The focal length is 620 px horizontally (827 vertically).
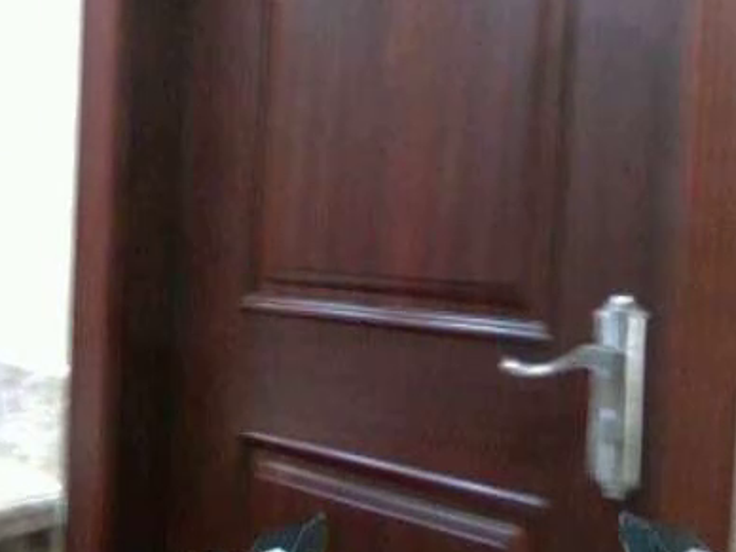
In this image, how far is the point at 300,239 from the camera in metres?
0.819

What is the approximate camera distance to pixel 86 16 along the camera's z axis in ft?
2.892

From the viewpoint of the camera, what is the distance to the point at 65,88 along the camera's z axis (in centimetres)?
97.9

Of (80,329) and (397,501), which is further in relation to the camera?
(80,329)

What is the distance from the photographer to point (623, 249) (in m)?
0.569

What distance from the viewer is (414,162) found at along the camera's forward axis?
72.2cm

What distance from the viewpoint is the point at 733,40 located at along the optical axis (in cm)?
43.0

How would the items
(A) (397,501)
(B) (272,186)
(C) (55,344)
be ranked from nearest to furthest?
(A) (397,501)
(B) (272,186)
(C) (55,344)

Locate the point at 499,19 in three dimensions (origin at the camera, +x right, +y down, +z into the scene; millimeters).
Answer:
(144, -208, 665)

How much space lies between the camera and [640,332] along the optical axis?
0.547 meters

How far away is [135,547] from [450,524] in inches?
18.17

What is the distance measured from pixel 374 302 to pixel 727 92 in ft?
1.387

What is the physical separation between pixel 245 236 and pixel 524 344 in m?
0.422

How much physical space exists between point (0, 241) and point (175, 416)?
0.399 m

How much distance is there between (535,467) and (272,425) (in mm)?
369

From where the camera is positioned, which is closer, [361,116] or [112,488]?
[361,116]

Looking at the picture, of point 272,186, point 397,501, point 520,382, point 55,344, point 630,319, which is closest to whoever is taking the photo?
point 630,319

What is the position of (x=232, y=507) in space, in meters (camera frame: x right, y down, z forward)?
(-0.185, 0.239, 0.863)

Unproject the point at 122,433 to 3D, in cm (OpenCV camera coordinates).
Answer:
(-32.6, 15.9, 86.1)

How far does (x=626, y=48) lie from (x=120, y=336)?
0.674 m

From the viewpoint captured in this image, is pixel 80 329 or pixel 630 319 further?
pixel 80 329

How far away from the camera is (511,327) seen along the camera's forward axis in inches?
25.05

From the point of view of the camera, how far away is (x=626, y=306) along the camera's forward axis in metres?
0.557
